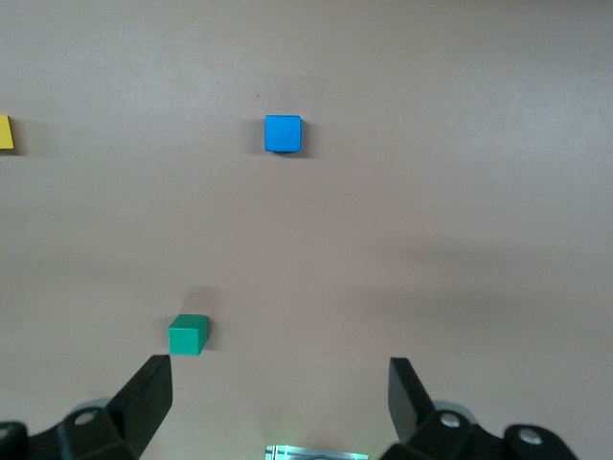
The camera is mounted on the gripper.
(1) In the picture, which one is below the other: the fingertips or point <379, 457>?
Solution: point <379, 457>
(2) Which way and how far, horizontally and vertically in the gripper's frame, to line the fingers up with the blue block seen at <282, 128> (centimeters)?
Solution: 2.3 cm to the left; 16.1 cm up
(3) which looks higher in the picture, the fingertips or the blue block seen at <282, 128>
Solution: the blue block seen at <282, 128>
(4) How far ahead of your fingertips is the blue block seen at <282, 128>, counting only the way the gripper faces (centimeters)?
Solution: 37.5 cm
